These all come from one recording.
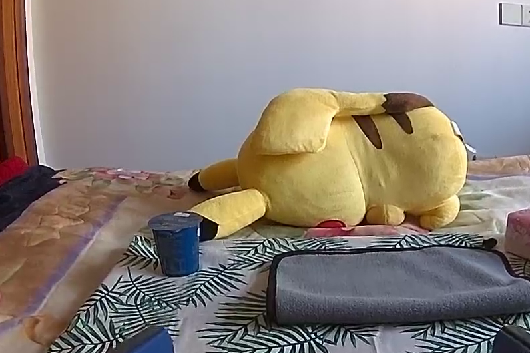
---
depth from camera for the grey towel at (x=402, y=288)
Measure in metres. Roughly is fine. 0.53 m
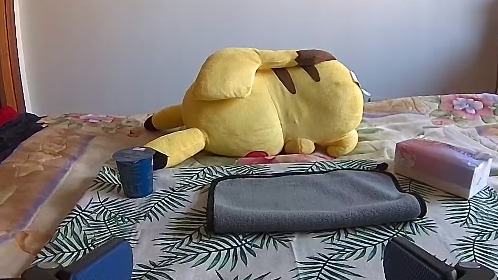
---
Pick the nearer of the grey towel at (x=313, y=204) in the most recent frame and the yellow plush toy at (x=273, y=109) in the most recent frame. The grey towel
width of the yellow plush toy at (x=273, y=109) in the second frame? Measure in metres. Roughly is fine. 0.21 m
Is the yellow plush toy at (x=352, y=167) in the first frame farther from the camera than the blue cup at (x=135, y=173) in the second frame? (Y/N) Y
